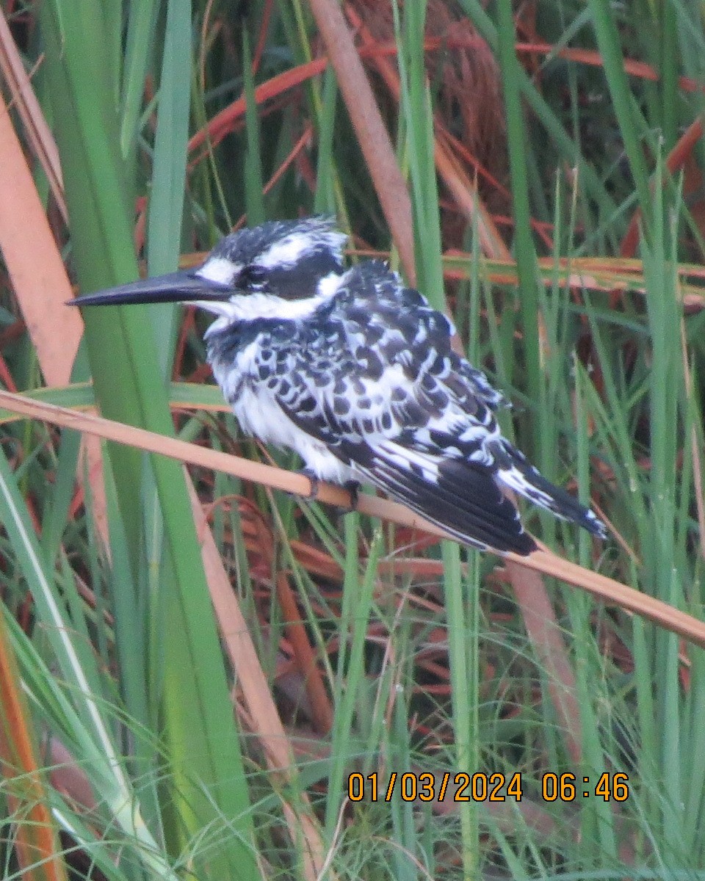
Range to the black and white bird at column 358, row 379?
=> 68.9 cm.
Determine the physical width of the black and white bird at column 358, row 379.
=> 7.7 cm.
